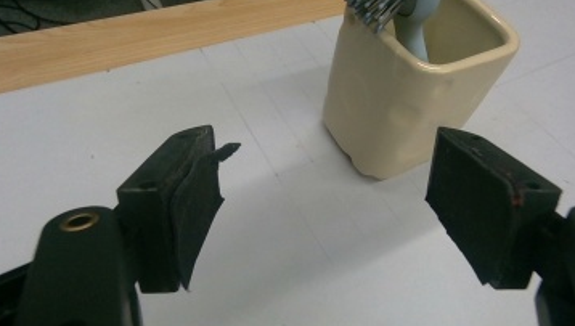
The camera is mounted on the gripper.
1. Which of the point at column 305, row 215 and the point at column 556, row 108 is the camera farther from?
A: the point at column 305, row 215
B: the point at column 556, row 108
B
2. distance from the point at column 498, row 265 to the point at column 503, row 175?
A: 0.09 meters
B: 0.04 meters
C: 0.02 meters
C
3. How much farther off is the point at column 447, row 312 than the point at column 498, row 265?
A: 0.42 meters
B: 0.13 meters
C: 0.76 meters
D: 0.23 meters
B
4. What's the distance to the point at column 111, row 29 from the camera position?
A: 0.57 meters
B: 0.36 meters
B
